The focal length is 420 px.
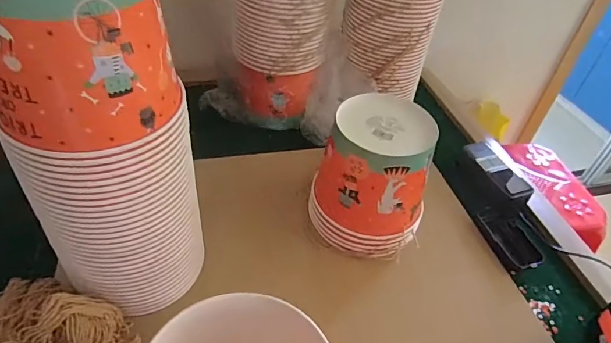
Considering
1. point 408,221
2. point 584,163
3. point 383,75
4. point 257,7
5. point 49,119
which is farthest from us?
point 584,163

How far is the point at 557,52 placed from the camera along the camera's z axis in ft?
4.063

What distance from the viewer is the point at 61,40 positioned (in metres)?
0.279

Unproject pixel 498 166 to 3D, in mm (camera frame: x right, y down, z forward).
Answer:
(322, -8, 698)

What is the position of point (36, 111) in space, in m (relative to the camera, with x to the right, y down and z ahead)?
(-0.197, -0.044, 0.306)

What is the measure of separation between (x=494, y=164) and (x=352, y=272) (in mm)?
320

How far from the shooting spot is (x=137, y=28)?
1.016 ft

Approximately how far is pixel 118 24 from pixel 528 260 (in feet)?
1.948

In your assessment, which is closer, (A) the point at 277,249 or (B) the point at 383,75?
(A) the point at 277,249

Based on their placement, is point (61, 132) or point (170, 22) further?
point (170, 22)

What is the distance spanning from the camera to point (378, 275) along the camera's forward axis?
1.894 feet

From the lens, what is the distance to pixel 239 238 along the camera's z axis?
612 millimetres

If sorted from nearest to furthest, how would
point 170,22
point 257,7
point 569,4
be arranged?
1. point 257,7
2. point 170,22
3. point 569,4

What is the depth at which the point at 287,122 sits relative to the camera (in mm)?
782

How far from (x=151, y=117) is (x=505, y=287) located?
19.81 inches

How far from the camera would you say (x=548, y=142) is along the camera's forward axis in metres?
2.535

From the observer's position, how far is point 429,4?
2.246ft

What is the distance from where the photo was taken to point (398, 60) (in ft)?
2.414

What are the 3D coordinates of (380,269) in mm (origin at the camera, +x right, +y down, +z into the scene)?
(103, 136, 579)

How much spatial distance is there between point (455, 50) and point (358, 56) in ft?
2.574

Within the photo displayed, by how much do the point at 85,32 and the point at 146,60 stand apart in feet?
0.167

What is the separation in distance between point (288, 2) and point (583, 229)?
0.798 metres
